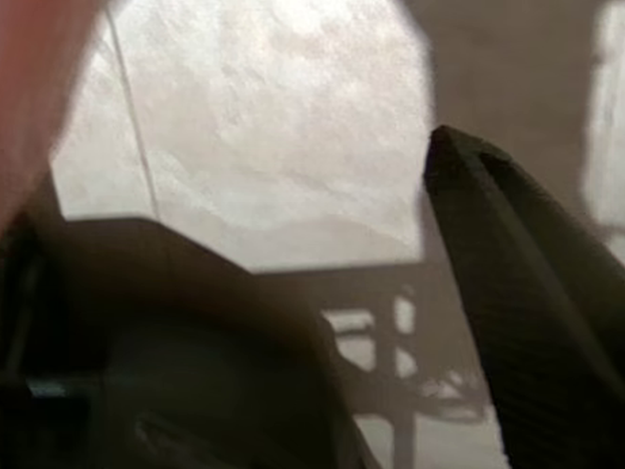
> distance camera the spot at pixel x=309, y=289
About 69.8 cm from the camera.
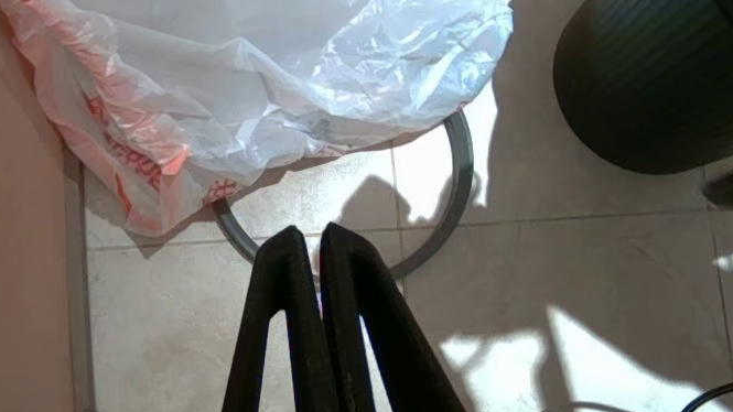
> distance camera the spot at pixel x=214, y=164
About 54.2 cm from the camera.
